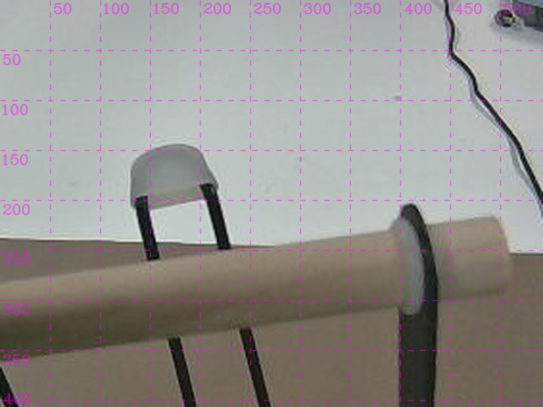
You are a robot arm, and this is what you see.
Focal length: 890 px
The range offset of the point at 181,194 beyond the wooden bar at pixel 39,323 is 6.3 centimetres.
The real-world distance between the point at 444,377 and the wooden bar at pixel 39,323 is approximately 24.3 centimetres.
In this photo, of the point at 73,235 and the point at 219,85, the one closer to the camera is the point at 73,235.
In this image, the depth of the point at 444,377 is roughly 36.1 centimetres.
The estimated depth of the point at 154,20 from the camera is 89.4 centimetres.
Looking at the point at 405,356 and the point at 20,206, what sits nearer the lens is the point at 405,356.
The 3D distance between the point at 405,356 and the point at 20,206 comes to 53.5 centimetres.
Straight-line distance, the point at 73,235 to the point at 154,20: 33.6 centimetres.
